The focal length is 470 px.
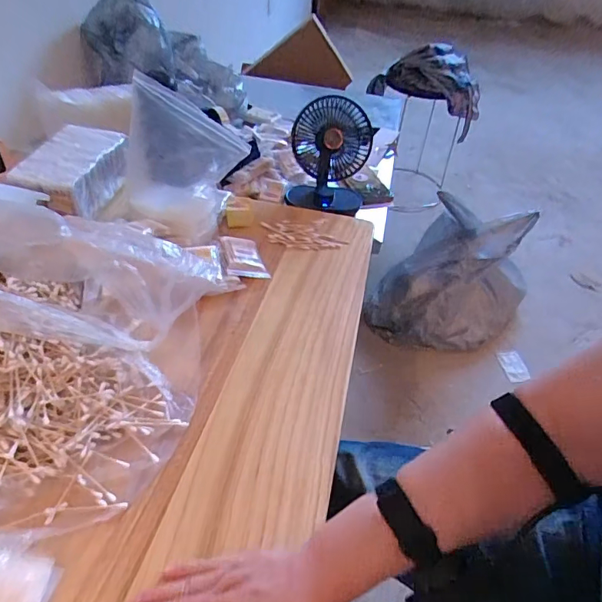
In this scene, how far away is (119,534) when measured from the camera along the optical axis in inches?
16.79

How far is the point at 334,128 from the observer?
90.3cm

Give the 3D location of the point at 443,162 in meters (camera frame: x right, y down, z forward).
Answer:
(0.708, -0.689, 2.319)

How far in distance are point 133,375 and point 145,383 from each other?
0.072 ft

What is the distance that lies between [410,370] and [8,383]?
0.968 metres

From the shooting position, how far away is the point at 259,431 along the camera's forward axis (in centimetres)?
51.8

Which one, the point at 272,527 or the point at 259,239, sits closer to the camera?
the point at 272,527

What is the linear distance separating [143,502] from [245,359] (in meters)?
0.199

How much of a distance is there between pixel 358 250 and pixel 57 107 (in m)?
0.678

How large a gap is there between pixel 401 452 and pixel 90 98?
0.875 m

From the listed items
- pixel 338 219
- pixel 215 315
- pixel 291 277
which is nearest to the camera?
pixel 215 315

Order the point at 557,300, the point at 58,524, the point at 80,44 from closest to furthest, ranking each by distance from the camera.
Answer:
the point at 58,524 < the point at 80,44 < the point at 557,300

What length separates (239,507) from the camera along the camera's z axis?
45.0 cm

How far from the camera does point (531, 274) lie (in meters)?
1.618

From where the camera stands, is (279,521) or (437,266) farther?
(437,266)

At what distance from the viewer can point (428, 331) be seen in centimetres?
130.5

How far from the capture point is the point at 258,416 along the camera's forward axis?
0.533 m

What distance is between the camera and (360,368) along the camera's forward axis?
1240 millimetres

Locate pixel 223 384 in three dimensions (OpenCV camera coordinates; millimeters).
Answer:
(-92, 99, 553)

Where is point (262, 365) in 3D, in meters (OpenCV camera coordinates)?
(-0.047, 0.081, 0.582)

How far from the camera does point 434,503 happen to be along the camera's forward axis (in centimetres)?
36.2

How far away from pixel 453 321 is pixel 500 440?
968 millimetres

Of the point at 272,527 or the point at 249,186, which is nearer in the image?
the point at 272,527
